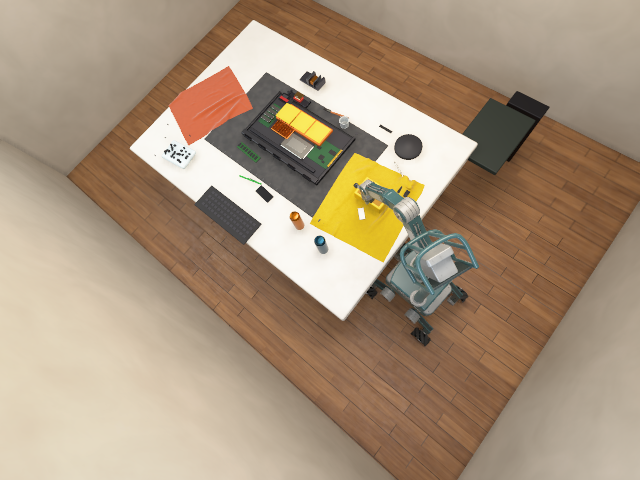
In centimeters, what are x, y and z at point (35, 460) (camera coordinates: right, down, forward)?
(-55.2, 42.8, 69.1)

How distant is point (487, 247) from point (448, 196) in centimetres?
51.9

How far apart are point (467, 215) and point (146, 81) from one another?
3.40 meters

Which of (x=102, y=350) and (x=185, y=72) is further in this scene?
(x=185, y=72)

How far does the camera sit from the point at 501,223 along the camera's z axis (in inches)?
112.48

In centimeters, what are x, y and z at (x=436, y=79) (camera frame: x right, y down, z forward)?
(109.1, -150.3, 333.3)

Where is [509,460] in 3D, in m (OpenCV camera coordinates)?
(1.055, 1.228, 1.983)

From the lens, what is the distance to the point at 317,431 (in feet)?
6.98

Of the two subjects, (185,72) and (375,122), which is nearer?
(375,122)

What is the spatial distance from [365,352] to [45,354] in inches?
83.36

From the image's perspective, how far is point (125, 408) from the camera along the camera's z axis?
1027 millimetres

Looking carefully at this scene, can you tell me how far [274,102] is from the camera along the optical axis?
2.56m

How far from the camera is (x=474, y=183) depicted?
298.5 centimetres

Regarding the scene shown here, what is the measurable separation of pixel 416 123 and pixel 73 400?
2.29 metres

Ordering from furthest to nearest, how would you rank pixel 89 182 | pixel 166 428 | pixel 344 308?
pixel 89 182, pixel 344 308, pixel 166 428

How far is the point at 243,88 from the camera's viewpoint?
2674 mm

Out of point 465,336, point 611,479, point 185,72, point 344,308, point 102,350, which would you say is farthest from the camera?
point 185,72

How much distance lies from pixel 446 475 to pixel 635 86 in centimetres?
293.5

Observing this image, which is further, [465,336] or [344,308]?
[465,336]

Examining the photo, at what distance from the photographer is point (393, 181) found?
2.29 m

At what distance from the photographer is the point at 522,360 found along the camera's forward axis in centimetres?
255.0

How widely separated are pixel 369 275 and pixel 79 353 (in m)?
1.47

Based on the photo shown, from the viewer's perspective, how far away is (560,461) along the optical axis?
160.7 cm
